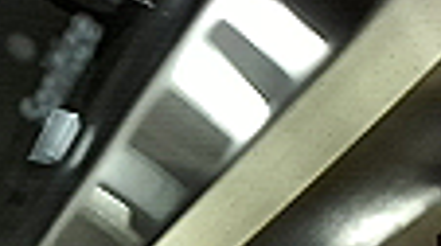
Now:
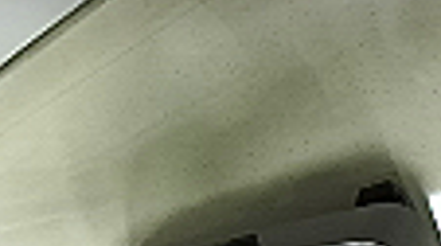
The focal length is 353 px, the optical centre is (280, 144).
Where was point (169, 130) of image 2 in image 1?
[237, 209]
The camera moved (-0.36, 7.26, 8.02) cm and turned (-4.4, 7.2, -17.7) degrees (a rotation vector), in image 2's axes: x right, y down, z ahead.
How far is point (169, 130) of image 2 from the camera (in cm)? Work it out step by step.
Match in image 1: (237, 209)
Lens distortion: small
Without the rotation = (237, 209) rotated by (4.4, -7.2, 17.7) degrees = (178, 160)
Disparity in y = 160 − 130 = 30 px
Pixels from centre = 160 − 144 = 16 px
Depth = (focal length × move down − pixels from centre × move ahead) ÷ disparity = (353 × 7.26 − 16 × 8.02) ÷ 30 = (2562.78 − 128.32) ÷ 30 = 2434.46 ÷ 30 = 81.1 cm
